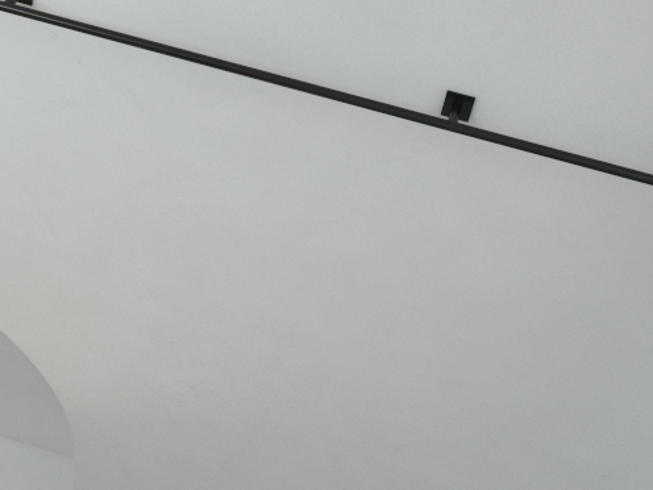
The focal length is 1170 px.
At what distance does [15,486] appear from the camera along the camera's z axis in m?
8.67

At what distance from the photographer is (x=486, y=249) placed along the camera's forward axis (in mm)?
5164

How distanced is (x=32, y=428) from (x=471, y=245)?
4703 millimetres

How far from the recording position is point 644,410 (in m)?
5.53

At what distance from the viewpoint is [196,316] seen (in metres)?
5.81

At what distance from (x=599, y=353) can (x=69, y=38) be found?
275 centimetres

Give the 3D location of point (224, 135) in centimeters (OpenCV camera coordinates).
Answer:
(-45, -48, 510)

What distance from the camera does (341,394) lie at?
19.4ft

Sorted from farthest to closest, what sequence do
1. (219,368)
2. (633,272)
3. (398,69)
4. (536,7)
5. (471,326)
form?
(219,368)
(471,326)
(633,272)
(398,69)
(536,7)

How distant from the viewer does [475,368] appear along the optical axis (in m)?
5.60

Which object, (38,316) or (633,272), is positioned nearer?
(633,272)

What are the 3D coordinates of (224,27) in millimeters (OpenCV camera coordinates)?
(-418, -889, 4771)

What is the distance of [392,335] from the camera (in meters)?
5.60

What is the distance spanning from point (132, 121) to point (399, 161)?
1.20 meters

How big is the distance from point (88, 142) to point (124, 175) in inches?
8.7

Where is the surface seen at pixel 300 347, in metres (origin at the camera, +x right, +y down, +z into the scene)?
(-0.13, 0.51, 5.78)

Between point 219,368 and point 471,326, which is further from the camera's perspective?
point 219,368

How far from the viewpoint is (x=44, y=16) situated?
4749mm

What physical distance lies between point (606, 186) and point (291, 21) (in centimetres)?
145

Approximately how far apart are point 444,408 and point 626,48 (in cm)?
214

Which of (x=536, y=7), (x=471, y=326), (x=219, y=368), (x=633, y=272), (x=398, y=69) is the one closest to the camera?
(x=536, y=7)

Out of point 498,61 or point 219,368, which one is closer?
point 498,61

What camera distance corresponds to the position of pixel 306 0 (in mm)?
4620
